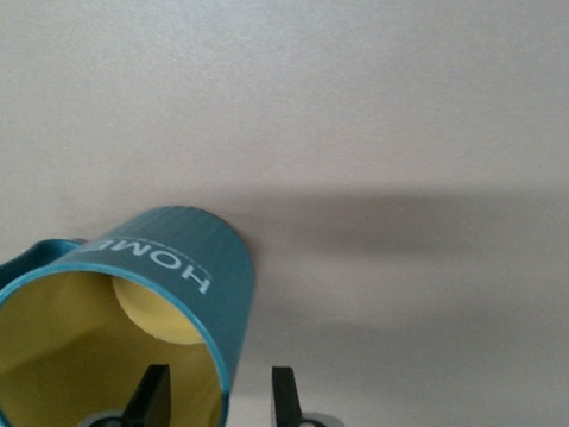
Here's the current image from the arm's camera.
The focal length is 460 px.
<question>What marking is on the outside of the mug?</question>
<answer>It has white capital letters printed on it, which appear upside down and partly out of view.</answer>
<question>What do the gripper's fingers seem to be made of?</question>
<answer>The black parts look like plastic or rubber, though the photo doesn't make it certain.</answer>
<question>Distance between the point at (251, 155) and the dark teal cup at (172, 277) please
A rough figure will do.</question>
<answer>~8 cm</answer>
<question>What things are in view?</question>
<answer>A mug, gripper fingers, and a pale surface.</answer>
